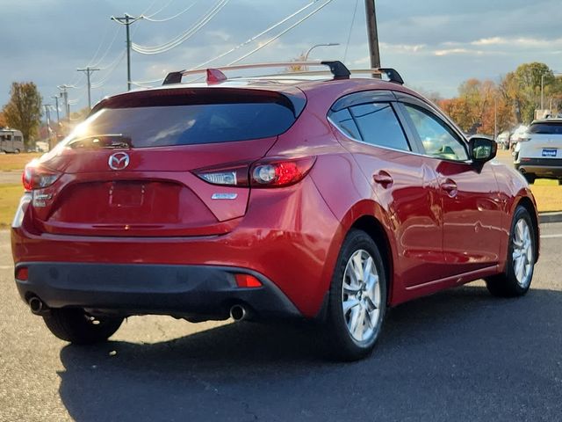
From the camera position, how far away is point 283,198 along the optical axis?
4594mm

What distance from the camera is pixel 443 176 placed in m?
6.24

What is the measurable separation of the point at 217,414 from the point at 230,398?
266 mm

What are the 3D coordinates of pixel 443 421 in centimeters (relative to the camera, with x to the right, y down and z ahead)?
(72, 93, 402)

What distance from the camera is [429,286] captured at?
6.07 meters

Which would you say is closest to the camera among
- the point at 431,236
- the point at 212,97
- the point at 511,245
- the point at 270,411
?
the point at 270,411

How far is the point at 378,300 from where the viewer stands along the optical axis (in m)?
5.37

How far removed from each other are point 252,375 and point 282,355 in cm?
49

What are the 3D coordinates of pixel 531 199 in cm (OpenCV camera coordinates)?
(213, -10, 771)

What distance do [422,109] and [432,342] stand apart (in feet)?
5.67

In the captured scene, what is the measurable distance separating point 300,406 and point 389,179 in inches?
68.6

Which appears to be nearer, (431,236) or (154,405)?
(154,405)

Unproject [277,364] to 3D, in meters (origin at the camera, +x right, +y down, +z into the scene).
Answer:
(-0.02, 0.87, 5.13)

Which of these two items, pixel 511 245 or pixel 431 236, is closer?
pixel 431 236

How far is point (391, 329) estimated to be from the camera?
6.17 meters

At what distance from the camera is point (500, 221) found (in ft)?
23.1

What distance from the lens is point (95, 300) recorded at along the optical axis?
4.77 m

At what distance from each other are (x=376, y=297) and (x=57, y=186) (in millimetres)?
1937

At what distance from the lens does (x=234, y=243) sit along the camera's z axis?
14.9 feet

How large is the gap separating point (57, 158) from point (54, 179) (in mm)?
141

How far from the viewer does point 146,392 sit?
4.54 metres

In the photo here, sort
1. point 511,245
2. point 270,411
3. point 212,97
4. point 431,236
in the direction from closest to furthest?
1. point 270,411
2. point 212,97
3. point 431,236
4. point 511,245

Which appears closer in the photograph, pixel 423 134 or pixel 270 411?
pixel 270 411
